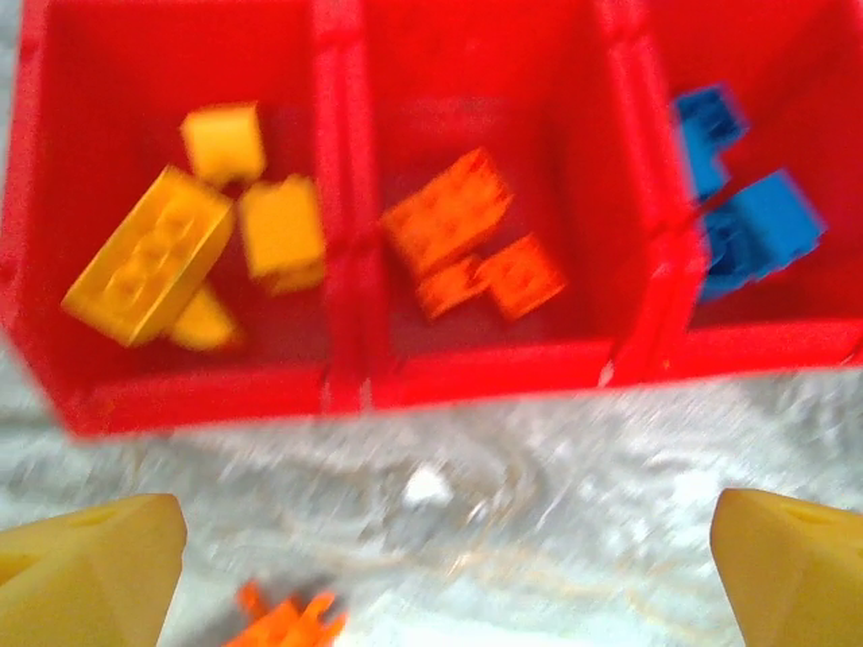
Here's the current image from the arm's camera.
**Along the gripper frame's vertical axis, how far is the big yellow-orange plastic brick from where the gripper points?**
The TCP, moving up or down in the tool frame to center on the big yellow-orange plastic brick, needs to go 0.6 centimeters up.

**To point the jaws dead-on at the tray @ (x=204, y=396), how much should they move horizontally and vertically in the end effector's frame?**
The sideways and vertical offset from the gripper's axis to the tray @ (x=204, y=396) is 9.5 centimeters left and 4.4 centimeters down.

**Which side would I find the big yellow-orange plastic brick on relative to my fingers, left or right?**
With the gripper as reference, the big yellow-orange plastic brick sits to the left.

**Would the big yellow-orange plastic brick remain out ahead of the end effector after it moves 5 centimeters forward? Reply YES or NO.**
YES.

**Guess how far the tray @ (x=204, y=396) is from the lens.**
Seen from the camera, the tray lies at a depth of 20.8 centimeters.

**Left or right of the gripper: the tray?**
To grasp the tray, the jaws have to slide left.

